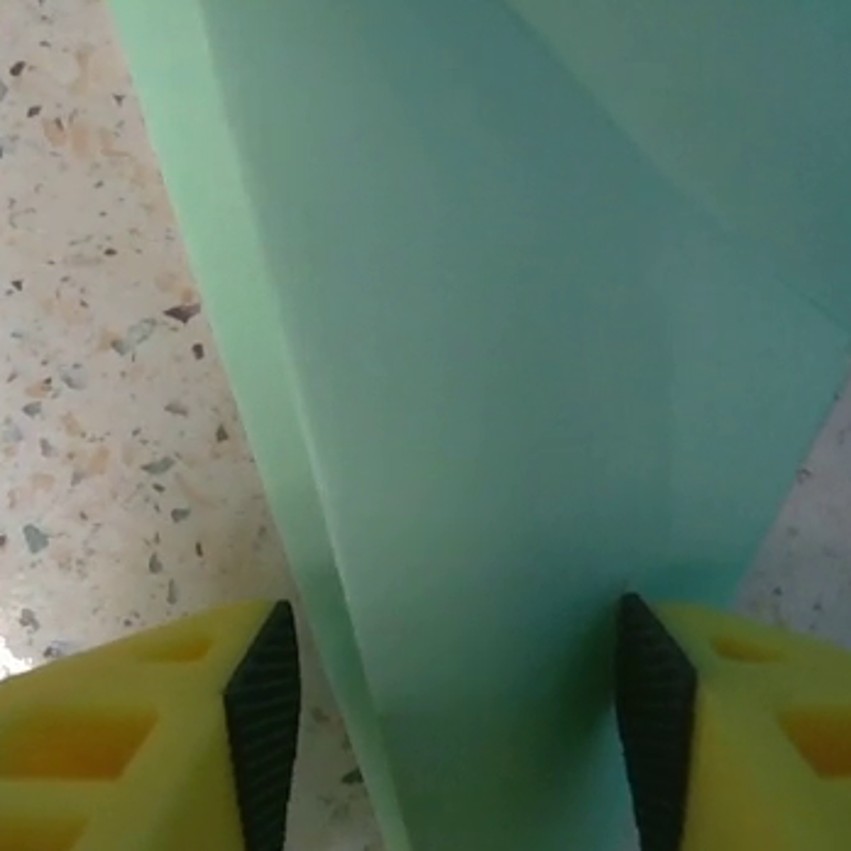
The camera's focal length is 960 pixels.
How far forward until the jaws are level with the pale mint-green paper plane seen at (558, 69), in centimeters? 3.4 cm.
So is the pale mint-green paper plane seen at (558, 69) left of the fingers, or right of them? Right.
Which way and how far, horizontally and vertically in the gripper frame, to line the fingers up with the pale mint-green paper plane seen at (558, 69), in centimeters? 1.0 cm right and 4.8 cm up.
